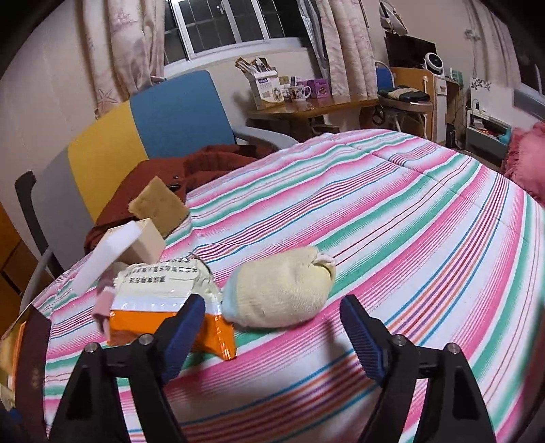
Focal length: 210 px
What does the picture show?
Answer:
A robot gripper's dark fingers reach over a bed with striped bedding and several small items on it, with a desk, window and curtains behind.
does the spot at 273,190 sit further than 20 centimetres away from the lens
(Y/N)
Answer:
Y
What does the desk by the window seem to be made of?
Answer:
Brown wood
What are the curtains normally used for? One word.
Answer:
Shading
What's the distance to the spot at 310,265 from the camera position, in centimeters? Leave out the unit.
Answer:
12.9
